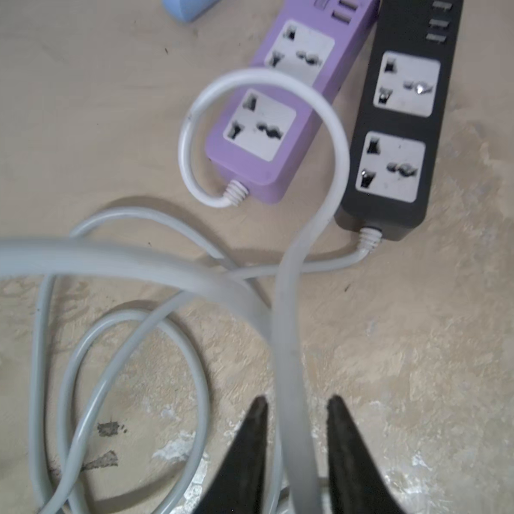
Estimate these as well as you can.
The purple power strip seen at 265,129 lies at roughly 17.4 centimetres from the camera.
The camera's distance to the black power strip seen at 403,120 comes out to 16.9 centimetres.
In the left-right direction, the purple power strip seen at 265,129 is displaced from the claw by 2.1 centimetres left.
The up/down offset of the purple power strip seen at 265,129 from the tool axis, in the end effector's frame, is 7.3 centimetres up.
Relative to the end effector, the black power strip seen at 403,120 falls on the right.
